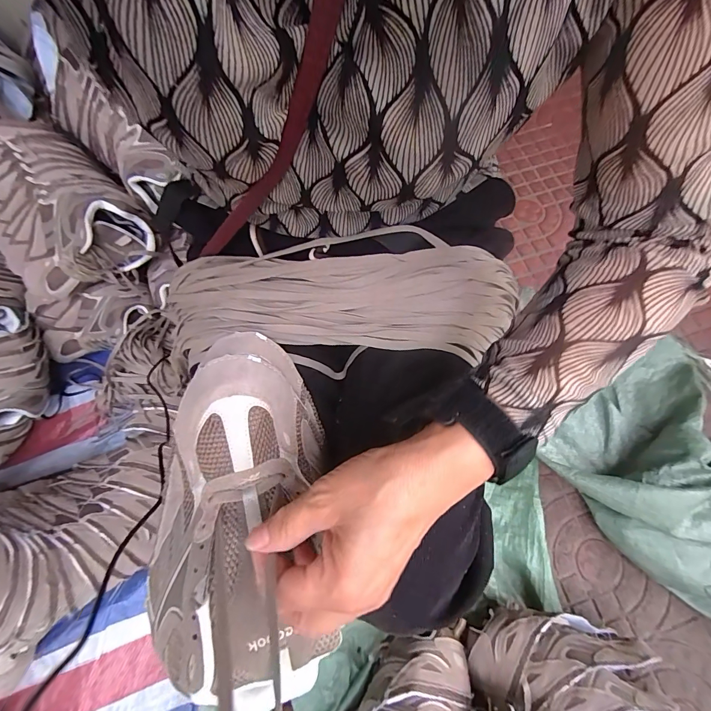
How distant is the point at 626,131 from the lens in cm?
17.4

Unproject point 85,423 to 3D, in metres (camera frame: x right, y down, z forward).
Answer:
(-0.571, 0.144, 0.769)

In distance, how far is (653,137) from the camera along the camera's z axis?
0.169 m

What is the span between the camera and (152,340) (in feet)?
2.082

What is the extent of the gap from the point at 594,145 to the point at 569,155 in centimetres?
22.6

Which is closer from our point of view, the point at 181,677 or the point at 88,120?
the point at 181,677

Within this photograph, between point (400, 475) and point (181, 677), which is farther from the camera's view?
point (181, 677)

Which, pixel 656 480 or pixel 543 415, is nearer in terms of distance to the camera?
pixel 543 415

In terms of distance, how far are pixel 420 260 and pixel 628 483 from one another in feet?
1.926

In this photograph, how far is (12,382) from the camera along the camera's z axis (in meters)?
0.657

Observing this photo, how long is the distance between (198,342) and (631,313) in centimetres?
32.2

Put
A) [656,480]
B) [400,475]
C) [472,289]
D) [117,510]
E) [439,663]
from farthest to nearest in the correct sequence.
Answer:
[656,480] > [117,510] > [439,663] > [472,289] > [400,475]

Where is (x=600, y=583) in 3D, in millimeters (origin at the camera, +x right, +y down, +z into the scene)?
(443, 413, 658)

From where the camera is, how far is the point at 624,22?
15.3cm

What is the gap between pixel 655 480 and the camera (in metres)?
0.630

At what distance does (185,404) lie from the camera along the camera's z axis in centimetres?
27.3

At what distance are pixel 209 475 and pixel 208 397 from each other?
2.31 inches

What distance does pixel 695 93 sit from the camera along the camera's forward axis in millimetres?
153

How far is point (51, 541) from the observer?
0.536 m

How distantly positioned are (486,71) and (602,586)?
32.74 inches

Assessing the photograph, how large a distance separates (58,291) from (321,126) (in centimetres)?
69.1

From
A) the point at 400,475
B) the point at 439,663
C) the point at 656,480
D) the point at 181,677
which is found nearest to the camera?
the point at 400,475

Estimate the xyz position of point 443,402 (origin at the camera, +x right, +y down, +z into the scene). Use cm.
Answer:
(5.1, 2.7, 21.0)
